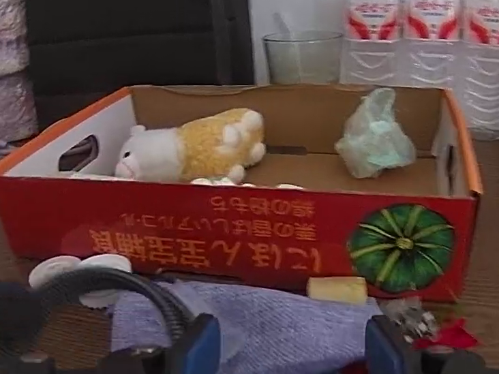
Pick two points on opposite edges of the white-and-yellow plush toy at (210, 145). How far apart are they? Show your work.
True size: about 12.8 cm
Edges: (122, 145), (265, 145)
Size in pixels = 265 - 122 = 143 px
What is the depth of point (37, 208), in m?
0.31
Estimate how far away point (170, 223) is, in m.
0.29
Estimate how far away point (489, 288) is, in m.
0.29
